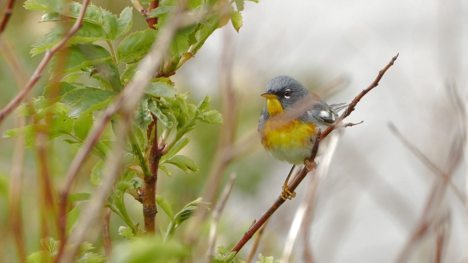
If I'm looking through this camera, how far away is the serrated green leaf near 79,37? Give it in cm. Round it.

About 60 cm.

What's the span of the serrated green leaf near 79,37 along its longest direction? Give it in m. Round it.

About 0.06 m.

